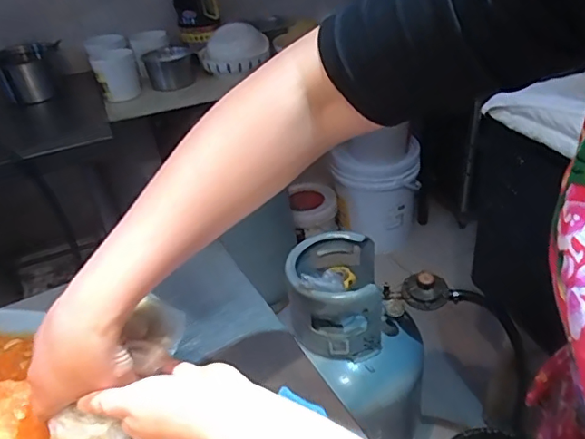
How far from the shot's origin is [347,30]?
1.045ft

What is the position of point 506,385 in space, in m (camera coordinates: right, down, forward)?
(0.505, 0.391, 1.189)

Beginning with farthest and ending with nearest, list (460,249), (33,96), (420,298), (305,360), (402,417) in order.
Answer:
(460,249), (33,96), (402,417), (420,298), (305,360)

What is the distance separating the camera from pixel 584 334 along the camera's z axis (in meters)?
0.231

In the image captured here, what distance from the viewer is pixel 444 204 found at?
2130 mm

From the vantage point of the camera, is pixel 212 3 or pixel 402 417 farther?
pixel 212 3

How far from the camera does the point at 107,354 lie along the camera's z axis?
1.184ft

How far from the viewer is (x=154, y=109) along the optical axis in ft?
4.967

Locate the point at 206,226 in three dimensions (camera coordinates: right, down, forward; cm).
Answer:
(-5.9, 0.5, 35.9)

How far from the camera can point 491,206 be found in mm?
1060

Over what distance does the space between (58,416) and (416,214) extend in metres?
1.836

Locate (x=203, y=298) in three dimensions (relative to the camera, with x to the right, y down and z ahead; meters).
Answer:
(-0.119, 0.107, 0.701)

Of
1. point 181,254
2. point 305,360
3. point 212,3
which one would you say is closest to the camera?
point 181,254

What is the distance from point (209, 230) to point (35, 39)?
1.580 metres

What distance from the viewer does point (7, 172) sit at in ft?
4.146

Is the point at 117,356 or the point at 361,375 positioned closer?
the point at 117,356

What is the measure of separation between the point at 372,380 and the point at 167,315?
0.594 m

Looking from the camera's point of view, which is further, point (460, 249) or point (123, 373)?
point (460, 249)

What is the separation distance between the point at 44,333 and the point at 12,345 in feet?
0.996

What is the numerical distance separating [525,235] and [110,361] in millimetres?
887

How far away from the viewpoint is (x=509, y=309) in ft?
3.867

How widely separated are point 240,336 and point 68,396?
0.895 feet

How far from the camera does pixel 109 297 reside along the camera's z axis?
346 millimetres
